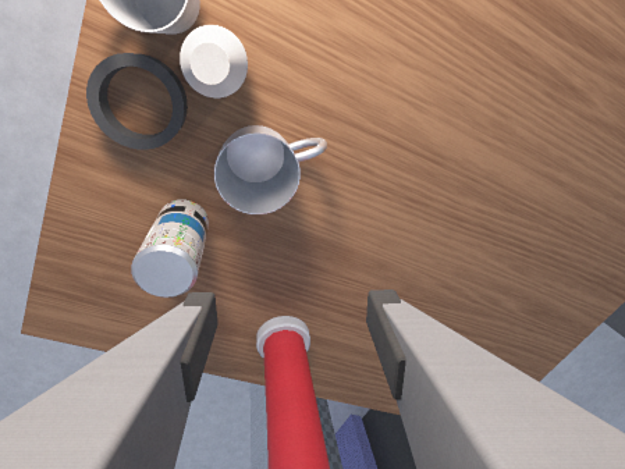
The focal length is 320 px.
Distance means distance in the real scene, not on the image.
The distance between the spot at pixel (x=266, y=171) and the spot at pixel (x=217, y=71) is 0.179 meters.
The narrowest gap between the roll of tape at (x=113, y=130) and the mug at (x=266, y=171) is 0.052 meters.
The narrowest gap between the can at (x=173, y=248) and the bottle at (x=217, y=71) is 0.145 meters.
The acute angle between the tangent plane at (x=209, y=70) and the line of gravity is 90°.
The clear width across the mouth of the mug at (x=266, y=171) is 0.088 meters.
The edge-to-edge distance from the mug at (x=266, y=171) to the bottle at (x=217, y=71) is 0.039 meters.
